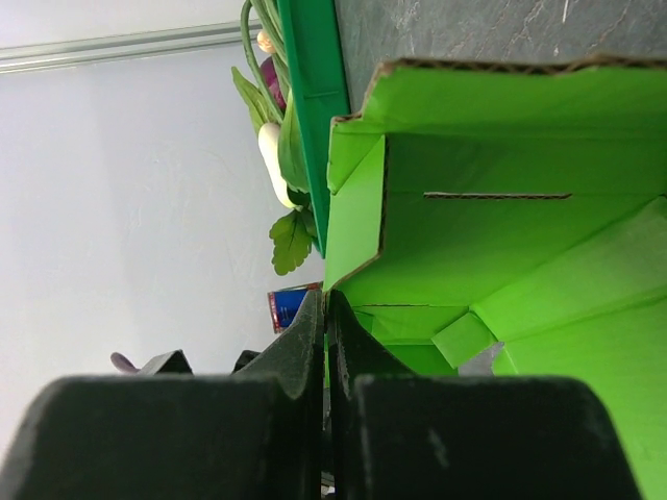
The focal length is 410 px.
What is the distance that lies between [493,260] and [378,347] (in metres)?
0.075

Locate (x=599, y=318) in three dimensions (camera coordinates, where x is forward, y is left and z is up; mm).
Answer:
(131, -87, -22)

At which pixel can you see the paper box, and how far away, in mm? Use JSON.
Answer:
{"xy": [500, 229], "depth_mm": 125}

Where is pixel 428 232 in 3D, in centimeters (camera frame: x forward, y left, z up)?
(12.9, -3.1, 0.6)

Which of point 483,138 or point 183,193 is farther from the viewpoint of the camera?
point 183,193

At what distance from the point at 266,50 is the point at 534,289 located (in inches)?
17.23

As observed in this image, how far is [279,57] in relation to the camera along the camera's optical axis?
49.2 centimetres

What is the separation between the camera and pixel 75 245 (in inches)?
28.37

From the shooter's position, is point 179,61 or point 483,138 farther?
point 179,61

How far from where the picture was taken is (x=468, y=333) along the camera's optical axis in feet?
0.656

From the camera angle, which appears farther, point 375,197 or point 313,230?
point 313,230

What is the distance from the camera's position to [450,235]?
0.427 ft

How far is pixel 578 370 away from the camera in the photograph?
0.145m

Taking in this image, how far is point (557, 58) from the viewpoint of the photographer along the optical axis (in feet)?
0.480

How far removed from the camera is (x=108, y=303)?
728mm

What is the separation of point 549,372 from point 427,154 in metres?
0.117

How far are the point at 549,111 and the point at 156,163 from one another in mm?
762

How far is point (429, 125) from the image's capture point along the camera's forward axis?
85mm
